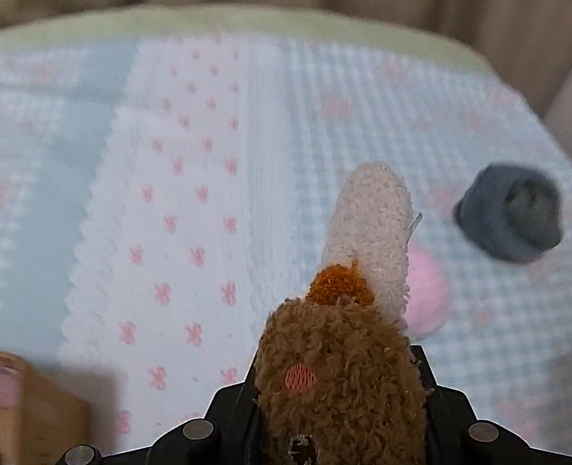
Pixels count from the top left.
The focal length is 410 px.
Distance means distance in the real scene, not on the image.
(1) How much is the distance from the spot at pixel <104, 247> to the spot at pixel <317, 238>?
Solution: around 17.2 cm
(2) How much is the distance from the spot at pixel <275, 77> to the spot at pixel <287, 400>?
Solution: around 41.7 cm
(3) How much is the distance from the spot at pixel <117, 79> to the spot at pixel <382, 346>?
Solution: around 44.9 cm
(4) Which sits in front relative to the camera, the spot at pixel <317, 238> or the spot at pixel <287, 400>?
Solution: the spot at pixel <287, 400>
(5) The spot at pixel <117, 79> is how far from the camera?
Solution: around 42.0 cm
(6) Quick one: the spot at pixel <275, 77> or the spot at pixel <536, 179>, which is farther out from the camera?
Solution: the spot at pixel <275, 77>
(7) What is the depth value of the spot at pixel <104, 247>?
Solution: around 30.1 cm
(8) How far is the spot at pixel <382, 346> from me, looking through this camera?
Solution: around 8.5 cm
